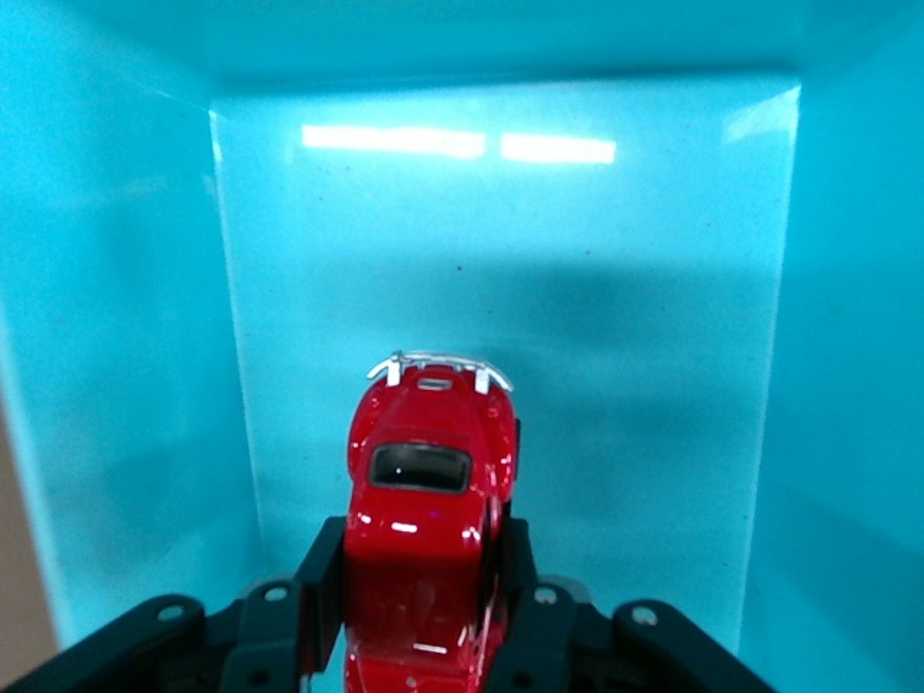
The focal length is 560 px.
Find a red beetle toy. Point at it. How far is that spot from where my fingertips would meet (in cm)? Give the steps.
Where the fingertips would meet: at (428, 552), depth ≈ 16.4 cm
Red beetle toy: at (435, 432), depth ≈ 13.6 cm
Ahead = object depth - fingertip depth = 13.6 - 16.4 = -2.8 cm
Right of the fingertips ≈ 0.3 cm
Down from the fingertips ≈ -3.9 cm
Straight-line distance = √(ahead² + right² + down²) = √((-2.8)² + 0.3² + (-3.9)²) = 4.8 cm
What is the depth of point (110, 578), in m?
0.176
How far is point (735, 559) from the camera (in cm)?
23.8
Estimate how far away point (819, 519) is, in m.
0.186
